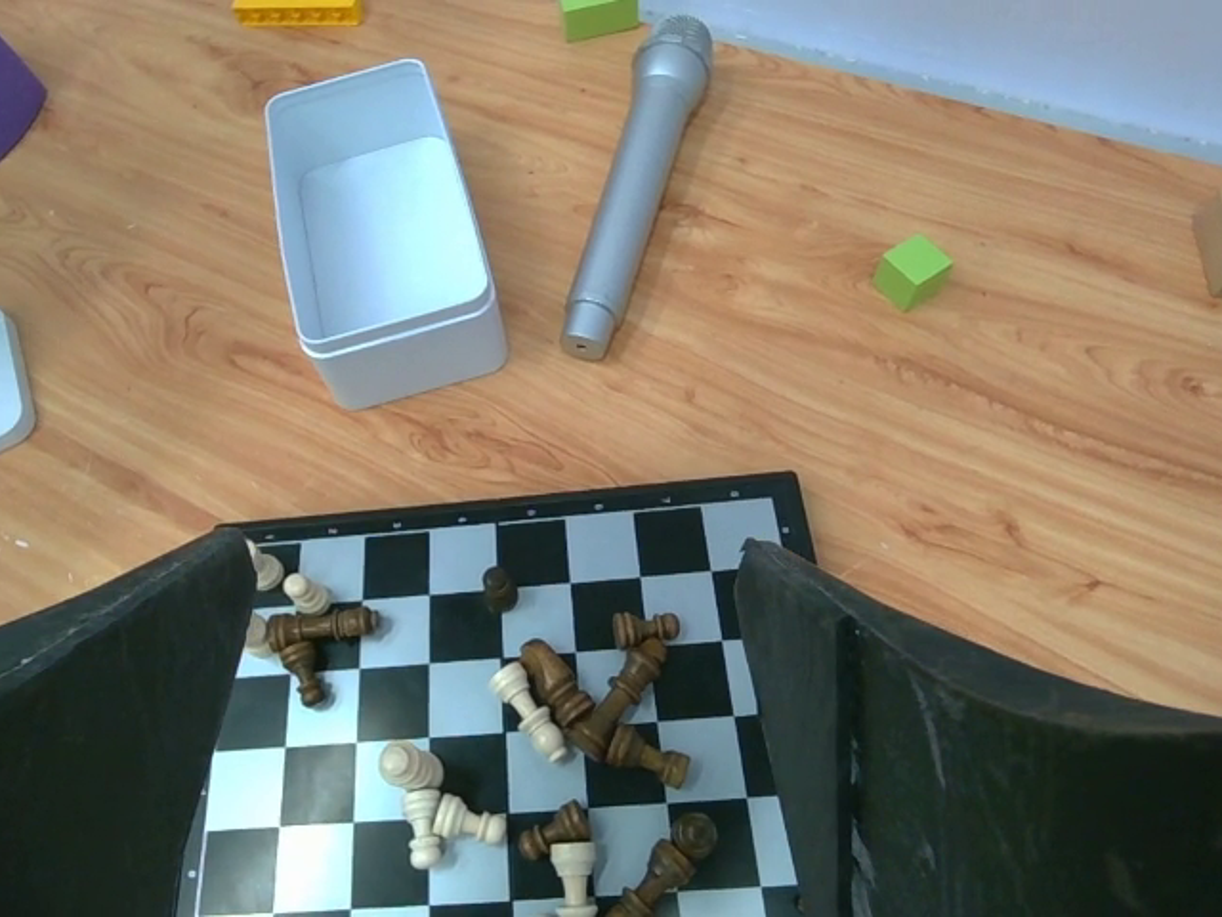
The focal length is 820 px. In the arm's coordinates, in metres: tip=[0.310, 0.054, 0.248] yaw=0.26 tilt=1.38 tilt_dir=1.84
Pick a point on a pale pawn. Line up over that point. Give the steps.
Pale pawn: pixel (506, 682)
Going straight down, the gripper lands at: (558, 744)
Offset right in the image ≈ -0.020 m
Offset up in the image ≈ 0.024 m
Image right, in the arm's axes = (cos(yaw), sin(yaw)) = (cos(0.26), sin(0.26)) = (0.966, 0.257)
Image up, in the arm's axes = (-sin(yaw), cos(yaw)) = (-0.257, 0.966)
Move = offset right × image right + offset up × image up = -0.020 × (0.966, 0.257) + 0.024 × (-0.257, 0.966) = (-0.025, 0.018) m
Goal = tip + move = (0.310, 0.054) + (-0.025, 0.018) = (0.285, 0.072) m
Distance to move = √((-0.025)² + 0.018²) = 0.031 m
Already lined up (within 0.02 m)? 0.031 ≥ 0.02, so no
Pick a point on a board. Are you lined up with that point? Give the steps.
Board: pixel (631, 549)
Going straight down, the gripper lands at: (558, 744)
Offset right in the image ≈ 0.034 m
Offset up in the image ≈ 0.086 m
Image right, in the arm's axes = (cos(yaw), sin(yaw)) = (cos(0.26), sin(0.26)) = (0.966, 0.257)
Image up, in the arm's axes = (-sin(yaw), cos(yaw)) = (-0.257, 0.966)
Move = offset right × image right + offset up × image up = 0.034 × (0.966, 0.257) + 0.086 × (-0.257, 0.966) = (0.011, 0.092) m
Goal = tip + move = (0.310, 0.054) + (0.011, 0.092) = (0.321, 0.146) m
Distance to move = √(0.011² + 0.092²) = 0.093 m
Lined up (within 0.02 m)? 0.093 ≥ 0.02, so no
